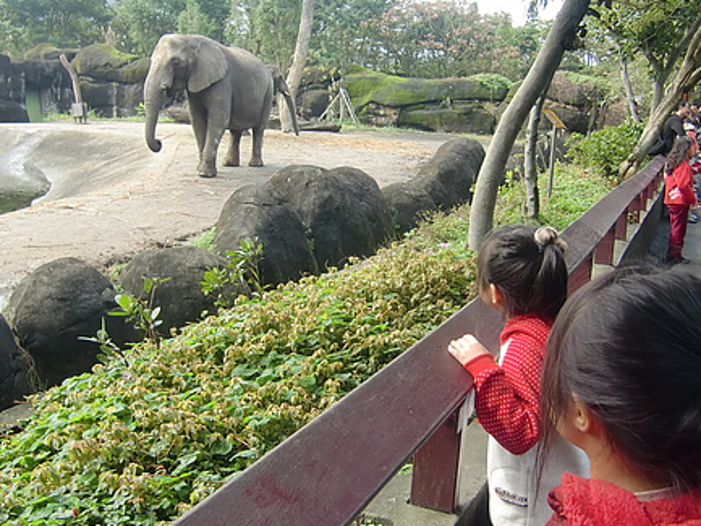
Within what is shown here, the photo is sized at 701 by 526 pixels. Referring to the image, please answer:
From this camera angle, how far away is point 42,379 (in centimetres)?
529

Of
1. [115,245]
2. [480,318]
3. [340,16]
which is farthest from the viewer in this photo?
[340,16]

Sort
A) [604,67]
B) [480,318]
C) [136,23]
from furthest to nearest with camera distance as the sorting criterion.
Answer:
[136,23], [604,67], [480,318]

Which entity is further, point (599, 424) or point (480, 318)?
point (480, 318)

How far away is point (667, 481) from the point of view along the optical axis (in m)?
1.28

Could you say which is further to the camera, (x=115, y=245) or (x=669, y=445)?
(x=115, y=245)

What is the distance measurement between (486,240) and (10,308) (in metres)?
4.19

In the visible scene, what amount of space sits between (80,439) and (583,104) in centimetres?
2360

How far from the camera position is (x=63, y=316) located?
5345mm

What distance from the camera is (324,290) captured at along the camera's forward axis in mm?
5072

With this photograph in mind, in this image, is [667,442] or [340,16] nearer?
[667,442]

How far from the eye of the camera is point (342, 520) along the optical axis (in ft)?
4.47

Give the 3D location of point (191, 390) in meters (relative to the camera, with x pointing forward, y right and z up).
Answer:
(3.69, -0.77, -0.62)

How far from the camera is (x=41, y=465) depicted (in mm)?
3327

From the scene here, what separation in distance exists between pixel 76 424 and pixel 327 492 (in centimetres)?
257

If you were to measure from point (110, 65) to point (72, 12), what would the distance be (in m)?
12.0

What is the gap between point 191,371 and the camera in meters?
4.04

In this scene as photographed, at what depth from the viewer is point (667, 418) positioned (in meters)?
1.23

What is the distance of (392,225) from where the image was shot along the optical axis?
31.2 ft

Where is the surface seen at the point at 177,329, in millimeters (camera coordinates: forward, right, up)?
(5728, -1309, -502)

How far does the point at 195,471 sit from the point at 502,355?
1485mm

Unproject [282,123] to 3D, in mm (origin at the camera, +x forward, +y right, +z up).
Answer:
(24647, -2190, 4459)

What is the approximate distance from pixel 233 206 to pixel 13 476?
428 centimetres
